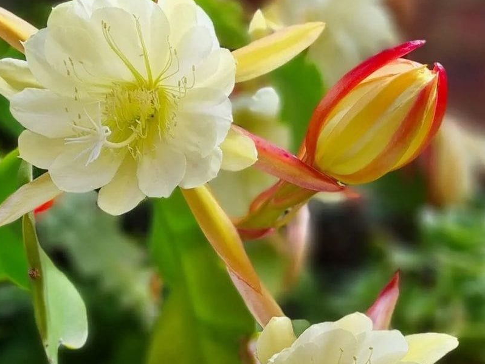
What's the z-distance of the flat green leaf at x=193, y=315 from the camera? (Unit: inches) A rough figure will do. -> 21 inches
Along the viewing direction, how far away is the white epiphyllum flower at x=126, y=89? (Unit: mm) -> 444 millimetres
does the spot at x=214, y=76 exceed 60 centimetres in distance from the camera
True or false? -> false
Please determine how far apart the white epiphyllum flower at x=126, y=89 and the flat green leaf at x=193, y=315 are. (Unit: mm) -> 135 millimetres
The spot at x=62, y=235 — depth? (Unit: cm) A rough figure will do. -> 73 centimetres
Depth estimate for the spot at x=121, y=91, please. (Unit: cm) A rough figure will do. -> 44 centimetres
